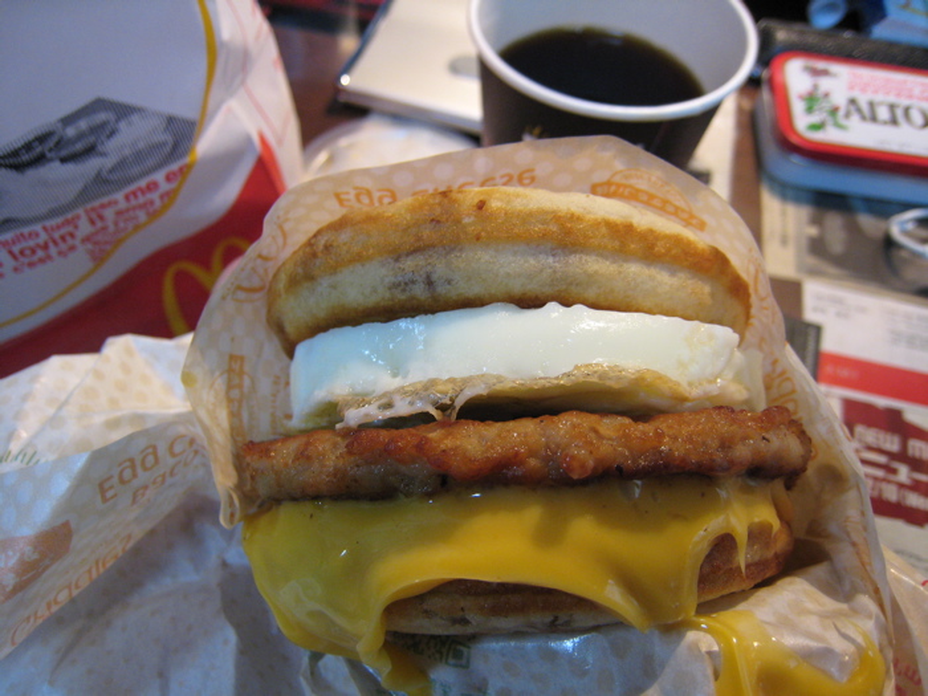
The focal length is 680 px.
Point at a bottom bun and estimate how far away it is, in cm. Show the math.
Pixel: (564, 605)
Edges: (389, 629), (786, 557)
Size in pixels = √((786 - 389)² + (629 - 557)²) = 403 px
Real size ≈ 7.8 cm
Depth = focal length · real size / size in pixels = 680 · 7.8 / 403 = 13.2 cm
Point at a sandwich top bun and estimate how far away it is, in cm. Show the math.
Pixel: (503, 263)
Edges: (276, 275), (725, 259)
Size in pixels = √((725 - 276)² + (275 - 259)²) = 449 px
Real size ≈ 9.2 cm
Depth = focal length · real size / size in pixels = 680 · 9.2 / 449 = 13.9 cm
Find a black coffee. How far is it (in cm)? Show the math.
Pixel: (603, 68)
Edges: (500, 52), (701, 89)
Size in pixels = √((701 - 500)² + (89 - 52)²) = 204 px
Real size ≈ 6.5 cm
Depth = focal length · real size / size in pixels = 680 · 6.5 / 204 = 21.7 cm
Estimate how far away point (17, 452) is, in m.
0.16
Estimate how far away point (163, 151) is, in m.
0.21
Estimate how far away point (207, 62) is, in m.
0.21
